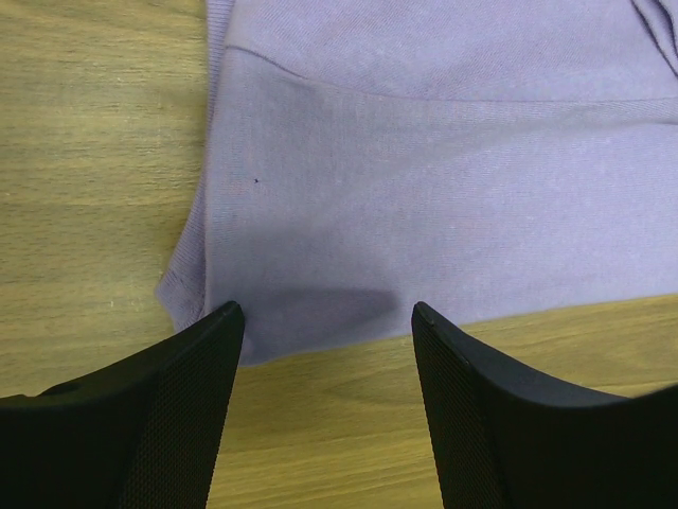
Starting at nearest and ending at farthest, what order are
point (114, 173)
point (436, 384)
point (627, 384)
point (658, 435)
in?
point (658, 435)
point (436, 384)
point (114, 173)
point (627, 384)

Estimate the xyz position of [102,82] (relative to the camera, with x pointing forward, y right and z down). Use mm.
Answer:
(124, -73, -54)

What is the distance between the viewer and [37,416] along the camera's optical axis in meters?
0.05

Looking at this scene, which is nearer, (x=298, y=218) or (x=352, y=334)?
(x=298, y=218)

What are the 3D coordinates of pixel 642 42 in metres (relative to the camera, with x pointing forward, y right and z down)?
(0.153, 0.112, -0.081)

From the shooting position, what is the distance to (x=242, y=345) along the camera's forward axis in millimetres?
156

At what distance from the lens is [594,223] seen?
173 mm

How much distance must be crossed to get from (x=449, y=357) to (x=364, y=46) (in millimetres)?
100

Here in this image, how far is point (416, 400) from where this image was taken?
0.603ft

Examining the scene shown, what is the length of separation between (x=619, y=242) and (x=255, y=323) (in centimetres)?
15.8

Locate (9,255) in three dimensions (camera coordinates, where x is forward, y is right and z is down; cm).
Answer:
(13.2, -10.7, -0.1)

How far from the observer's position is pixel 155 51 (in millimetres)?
125

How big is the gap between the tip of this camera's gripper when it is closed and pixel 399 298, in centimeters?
3.3

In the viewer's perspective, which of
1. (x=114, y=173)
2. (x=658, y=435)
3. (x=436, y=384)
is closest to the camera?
(x=658, y=435)

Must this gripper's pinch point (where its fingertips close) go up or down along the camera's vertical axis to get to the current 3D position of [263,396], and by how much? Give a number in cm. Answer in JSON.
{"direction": "down", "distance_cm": 3.6}

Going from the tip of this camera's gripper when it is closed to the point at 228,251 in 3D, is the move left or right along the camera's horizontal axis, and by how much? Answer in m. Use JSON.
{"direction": "left", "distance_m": 0.033}

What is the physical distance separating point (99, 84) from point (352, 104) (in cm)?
7.9

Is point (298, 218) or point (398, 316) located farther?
point (398, 316)

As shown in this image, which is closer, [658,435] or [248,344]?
[658,435]

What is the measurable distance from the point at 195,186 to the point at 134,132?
2.4cm

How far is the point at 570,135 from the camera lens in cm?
16.0

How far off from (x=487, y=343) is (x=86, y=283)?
0.16m

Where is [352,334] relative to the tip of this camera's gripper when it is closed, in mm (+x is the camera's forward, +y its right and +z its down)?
(16, 11, 11)

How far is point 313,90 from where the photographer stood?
0.14 meters

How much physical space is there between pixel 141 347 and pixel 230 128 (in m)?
0.08

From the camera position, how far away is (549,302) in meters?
0.18

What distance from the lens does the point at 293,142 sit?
13.9cm
